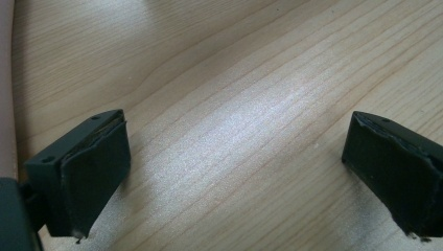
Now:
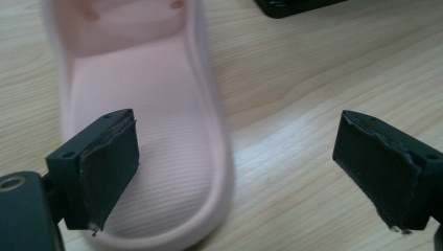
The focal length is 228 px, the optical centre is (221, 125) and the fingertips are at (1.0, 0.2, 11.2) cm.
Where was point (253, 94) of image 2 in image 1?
[89, 91]
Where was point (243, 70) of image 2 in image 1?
[80, 56]
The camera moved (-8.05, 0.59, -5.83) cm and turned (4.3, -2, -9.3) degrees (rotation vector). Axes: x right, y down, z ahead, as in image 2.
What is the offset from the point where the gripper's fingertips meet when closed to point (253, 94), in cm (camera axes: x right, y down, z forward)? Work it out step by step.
Match in image 1: (89, 91)
Lens distortion: small
Corrected for the turn = (89, 91) rotated by (-4.3, 2, 9.3) degrees = (106, 89)
Shift in x = 106 - 253 = -147 px
Pixels from centre = 106 - 221 = -115 px
Depth = (focal length * move right - pixels from centre * move ahead) / shift = (228 * (-8.05) - (-115) * (-5.83)) / (-147) = (-1835.4 - 670.45) / (-147) = -2505.85 / (-147) = 17.0 cm
Right of the camera = (x - centre x) * depth / focal length = (253 - 221) * 17.0 / 228 = 2.4 cm
Down from the camera = (y - centre y) * depth / focal length = (94 - 125) * 17.0 / 228 = -2.3 cm
From the fingertips = (right, down, depth) - fingertips = (2.4, -2.3, 17.0) - (1.0, 0.2, 11.2) = (1.4, -2.5, 5.8) cm
Between the fingers? no
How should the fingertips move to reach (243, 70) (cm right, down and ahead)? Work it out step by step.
Match in image 1: (80, 56)
Lens distortion: small
Corrected for the turn = (80, 56) rotated by (-4.3, 2, 9.3) degrees = (105, 55)
Shift in x = 105 - 243 = -138 px
Pixels from centre = 105 - 221 = -116 px
Depth = (focal length * move right - pixels from centre * move ahead) / shift = (228 * (-8.05) - (-116) * (-5.83)) / (-138) = (-1835.4 - 676.28) / (-138) = -2511.68 / (-138) = 18.2 cm
Right of the camera = (x - centre x) * depth / focal length = (243 - 221) * 18.2 / 228 = 1.8 cm
Down from the camera = (y - centre y) * depth / focal length = (70 - 125) * 18.2 / 228 = -4.4 cm
From the fingertips = (right, down, depth) - fingertips = (1.8, -4.4, 18.2) - (1.0, 0.2, 11.2) = (0.8, -4.6, 7.0) cm
Between the fingers? no
